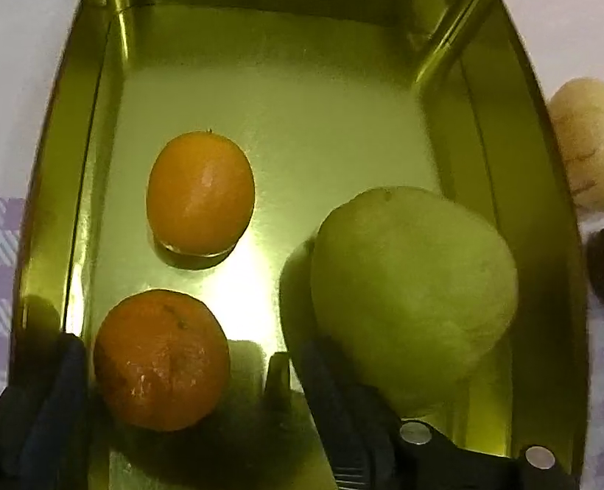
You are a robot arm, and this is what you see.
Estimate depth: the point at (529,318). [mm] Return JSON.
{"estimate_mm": 165}
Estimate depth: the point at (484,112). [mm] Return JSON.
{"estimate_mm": 199}
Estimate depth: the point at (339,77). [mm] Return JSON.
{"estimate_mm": 194}
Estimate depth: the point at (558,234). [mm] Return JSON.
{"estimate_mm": 150}
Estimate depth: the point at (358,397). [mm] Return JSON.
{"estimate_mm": 92}
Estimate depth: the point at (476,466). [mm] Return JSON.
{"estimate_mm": 77}
